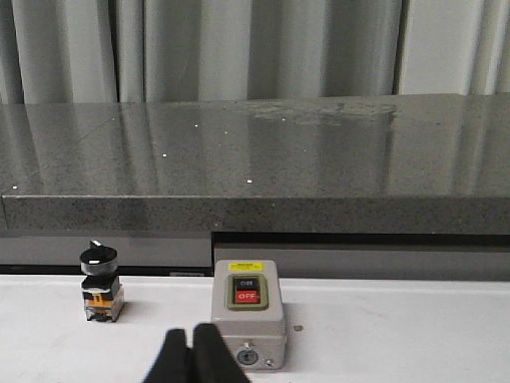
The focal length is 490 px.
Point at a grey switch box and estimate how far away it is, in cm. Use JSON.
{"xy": [246, 315], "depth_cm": 38.3}
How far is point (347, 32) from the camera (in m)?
0.990
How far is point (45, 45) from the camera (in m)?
1.064
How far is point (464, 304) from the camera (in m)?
0.472
